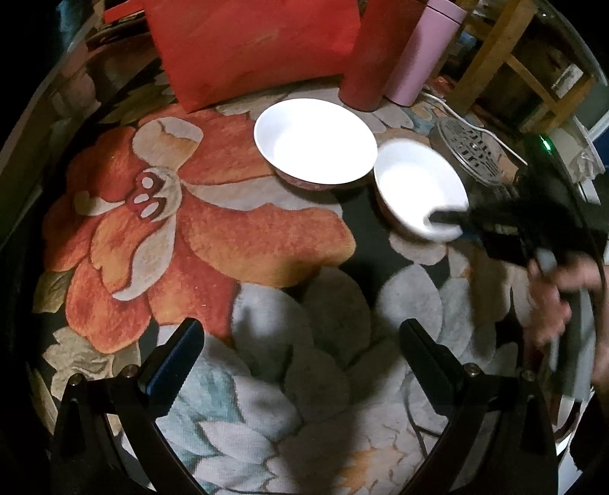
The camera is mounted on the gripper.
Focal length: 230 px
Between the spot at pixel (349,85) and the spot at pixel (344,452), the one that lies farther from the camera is the spot at pixel (349,85).
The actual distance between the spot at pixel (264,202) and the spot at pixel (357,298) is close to thirteen centimetres.
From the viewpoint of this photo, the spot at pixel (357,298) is twenty centimetres away.
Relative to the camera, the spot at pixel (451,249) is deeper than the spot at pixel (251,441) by nine centimetres.
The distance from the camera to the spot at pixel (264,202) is twenty-two centimetres.
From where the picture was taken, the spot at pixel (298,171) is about twenty-two centimetres away.
